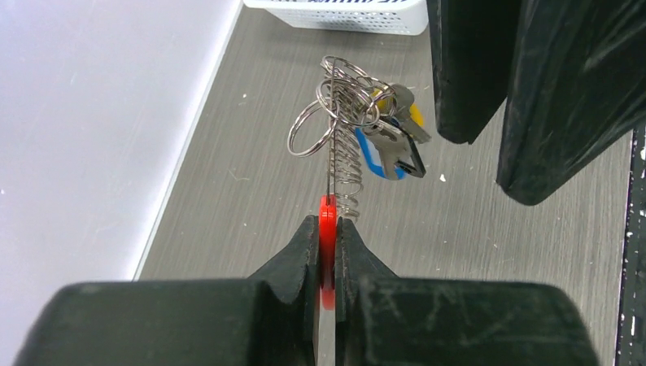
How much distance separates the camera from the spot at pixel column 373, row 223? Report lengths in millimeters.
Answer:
About 479 millimeters
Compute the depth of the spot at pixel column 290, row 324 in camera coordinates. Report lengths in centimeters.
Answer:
About 4.9 centimeters
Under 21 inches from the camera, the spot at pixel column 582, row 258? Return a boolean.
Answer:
True
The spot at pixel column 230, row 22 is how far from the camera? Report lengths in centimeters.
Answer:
About 79.3 centimeters
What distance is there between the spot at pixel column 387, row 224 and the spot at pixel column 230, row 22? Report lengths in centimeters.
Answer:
About 60.4 centimeters
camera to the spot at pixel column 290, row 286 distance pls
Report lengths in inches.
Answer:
About 3.0 inches
